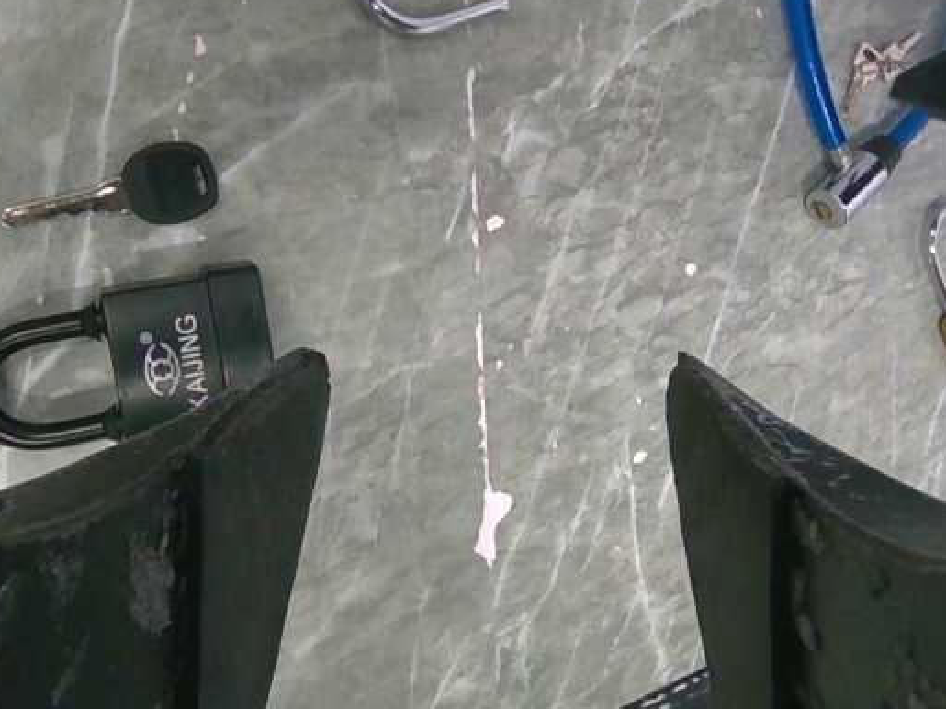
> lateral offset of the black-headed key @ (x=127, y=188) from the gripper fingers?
12.4 centimetres left.
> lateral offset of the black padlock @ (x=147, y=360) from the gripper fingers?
11.2 centimetres left.
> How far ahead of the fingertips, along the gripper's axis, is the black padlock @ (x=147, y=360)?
~5.1 centimetres.
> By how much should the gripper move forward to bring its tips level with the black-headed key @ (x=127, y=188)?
~10.0 centimetres.
